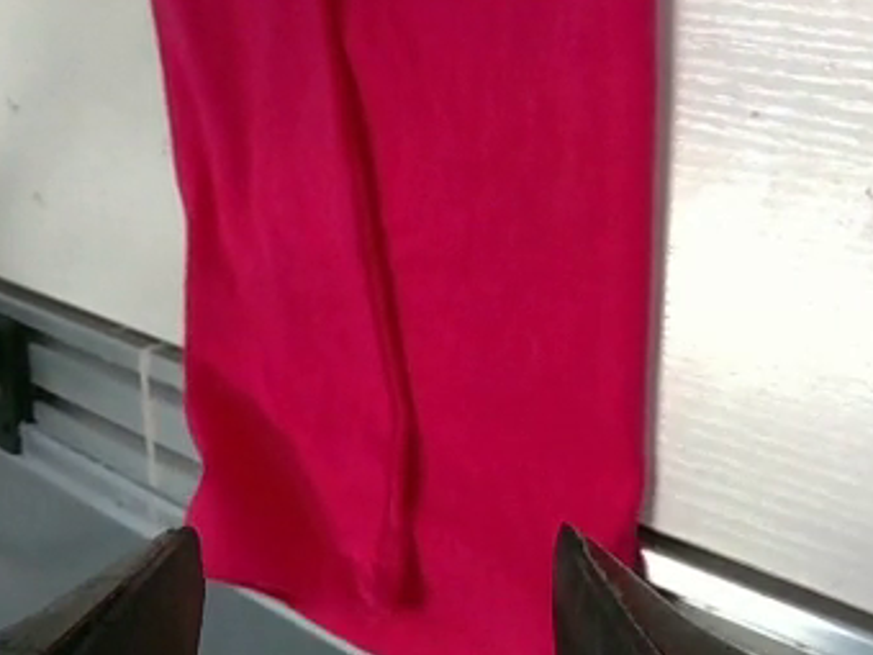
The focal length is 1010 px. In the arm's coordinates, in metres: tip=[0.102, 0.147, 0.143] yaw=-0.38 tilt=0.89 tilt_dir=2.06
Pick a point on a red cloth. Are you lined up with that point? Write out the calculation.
Red cloth: pixel (406, 3)
Where the gripper would land if lowered straight down: (779, 363)
Offset right in the image ≈ -0.115 m
Offset up in the image ≈ 0.083 m
Image right, in the arm's axes = (cos(yaw), sin(yaw)) = (cos(-0.38), sin(-0.38)) = (0.929, -0.371)
Image up, in the arm's axes = (-sin(yaw), cos(yaw)) = (0.371, 0.929)
Move = offset right × image right + offset up × image up = -0.115 × (0.929, -0.371) + 0.083 × (0.371, 0.929) = (-0.076, 0.120) m
Goal = tip + move = (0.102, 0.147) + (-0.076, 0.120) = (0.026, 0.267) m
Length of the move = √((-0.076)² + 0.120²) = 0.142 m
Lined up (within 0.02 m)? 0.142 ≥ 0.02, so no
